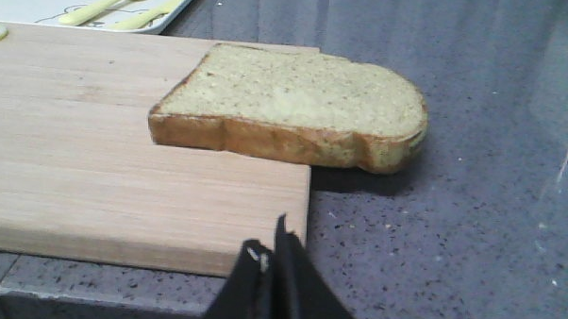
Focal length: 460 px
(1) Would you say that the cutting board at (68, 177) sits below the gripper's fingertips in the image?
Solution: no
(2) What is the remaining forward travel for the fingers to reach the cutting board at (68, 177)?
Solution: 10.1 cm
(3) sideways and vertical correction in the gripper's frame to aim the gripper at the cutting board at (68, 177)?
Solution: 9.5 cm left / 2.0 cm down
